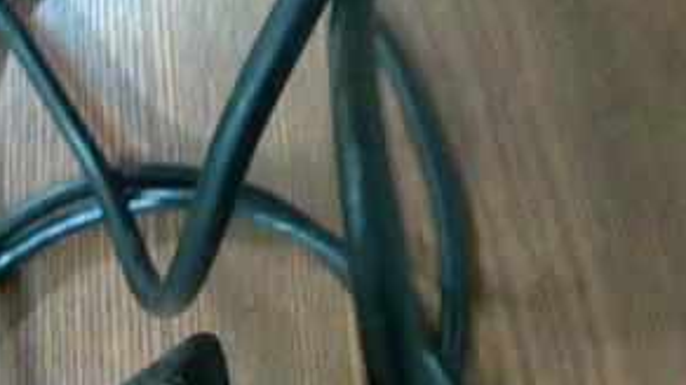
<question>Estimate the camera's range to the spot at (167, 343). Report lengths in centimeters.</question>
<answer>approximately 19.0 centimeters</answer>
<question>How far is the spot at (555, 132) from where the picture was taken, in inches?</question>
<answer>approximately 7.2 inches</answer>
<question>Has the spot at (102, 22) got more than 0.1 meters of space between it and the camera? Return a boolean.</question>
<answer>true</answer>
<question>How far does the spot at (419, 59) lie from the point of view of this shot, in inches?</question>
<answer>approximately 7.5 inches</answer>
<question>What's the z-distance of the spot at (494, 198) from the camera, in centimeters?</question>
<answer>approximately 18.3 centimeters</answer>
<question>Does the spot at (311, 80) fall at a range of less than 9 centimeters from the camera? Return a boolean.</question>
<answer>false</answer>
